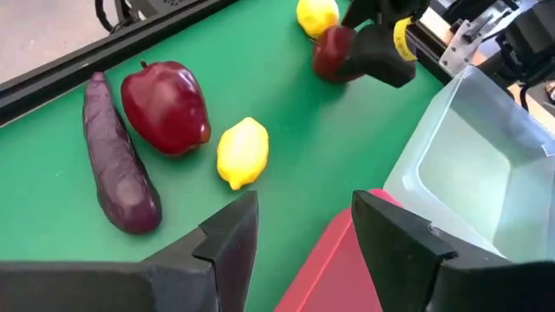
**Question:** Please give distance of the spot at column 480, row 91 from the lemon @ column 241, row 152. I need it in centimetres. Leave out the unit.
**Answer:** 39.2

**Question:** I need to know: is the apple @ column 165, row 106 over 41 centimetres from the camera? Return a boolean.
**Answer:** False

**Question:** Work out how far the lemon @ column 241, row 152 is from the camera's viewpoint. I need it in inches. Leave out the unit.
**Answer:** 9.9

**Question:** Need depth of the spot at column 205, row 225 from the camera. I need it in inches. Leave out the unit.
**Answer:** 3.0

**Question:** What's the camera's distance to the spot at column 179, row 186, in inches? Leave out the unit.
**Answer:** 10.5

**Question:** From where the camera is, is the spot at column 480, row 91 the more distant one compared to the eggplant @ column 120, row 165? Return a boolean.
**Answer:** True

